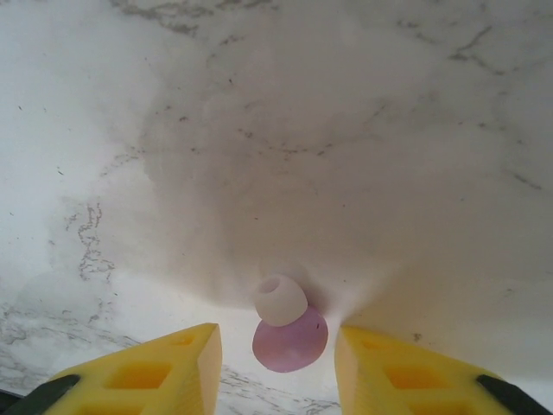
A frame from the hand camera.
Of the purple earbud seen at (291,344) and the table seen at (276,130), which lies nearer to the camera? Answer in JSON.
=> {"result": "table"}
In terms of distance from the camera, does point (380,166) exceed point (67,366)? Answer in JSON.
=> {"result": false}
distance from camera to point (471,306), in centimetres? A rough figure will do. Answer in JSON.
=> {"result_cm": 7}
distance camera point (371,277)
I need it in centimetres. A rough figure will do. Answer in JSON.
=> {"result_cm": 8}
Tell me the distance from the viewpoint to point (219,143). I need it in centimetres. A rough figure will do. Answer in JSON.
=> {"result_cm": 7}
